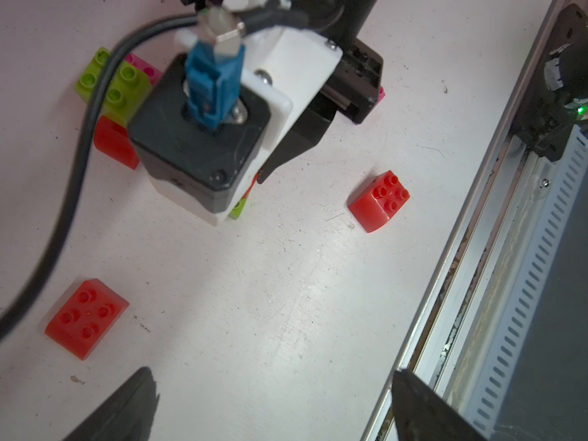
> Which appears later when sweeping across the photo from right to left, the red rounded lego brick located at (381, 200) or the lime green brick located at (130, 86)?
The lime green brick
> Sweeping your eyes across this photo in one direction, from which side, right or left, should you start so that the lime green brick located at (130, 86) is seen before the red rounded lego brick located at (381, 200)?
Left
> Suppose the red rounded lego brick located at (381, 200) and the lime green brick located at (130, 86) were aligned directly in front of the lens, one behind the other. Which would hide the other, the red rounded lego brick located at (381, 200) or the lime green brick located at (130, 86)?
The lime green brick
> If the red rounded lego brick located at (381, 200) and the lime green brick located at (130, 86) were towed in a line straight toward the camera, would the lime green brick located at (130, 86) be in front?
Yes
